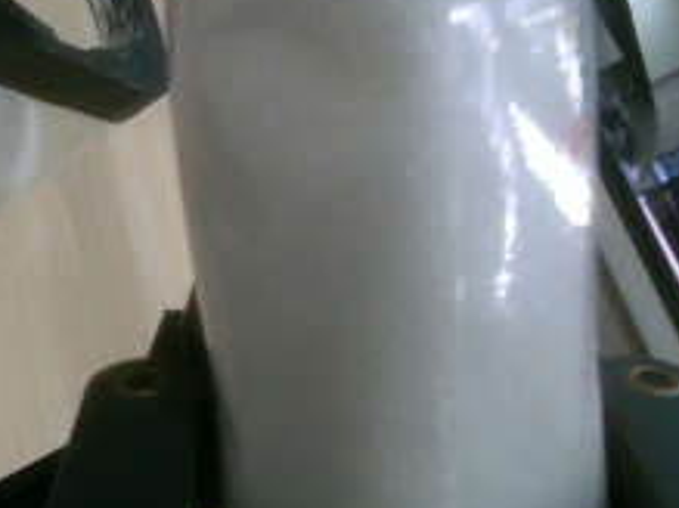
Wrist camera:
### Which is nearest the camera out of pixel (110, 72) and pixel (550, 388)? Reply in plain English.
Pixel (550, 388).

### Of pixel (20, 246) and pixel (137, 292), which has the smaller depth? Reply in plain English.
Pixel (20, 246), by the look of it.

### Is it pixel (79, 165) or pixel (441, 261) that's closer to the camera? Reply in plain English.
Pixel (441, 261), I think.

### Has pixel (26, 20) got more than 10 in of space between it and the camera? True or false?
false

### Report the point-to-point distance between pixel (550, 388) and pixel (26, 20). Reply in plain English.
5.0 in

